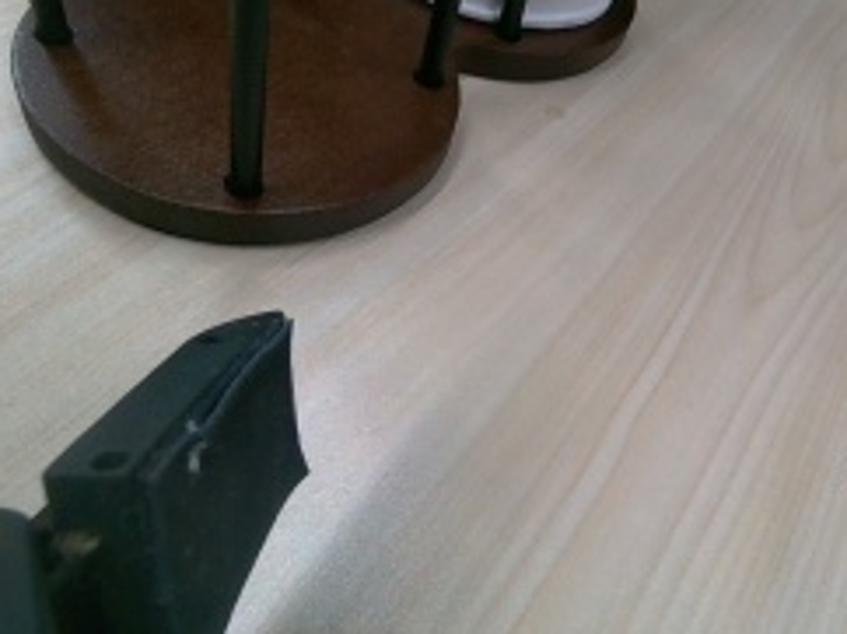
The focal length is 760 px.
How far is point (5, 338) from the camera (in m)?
0.146
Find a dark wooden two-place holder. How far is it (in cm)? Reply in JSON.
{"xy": [246, 120], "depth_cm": 14.9}
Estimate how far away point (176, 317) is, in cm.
15.9
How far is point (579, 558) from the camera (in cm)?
15.2
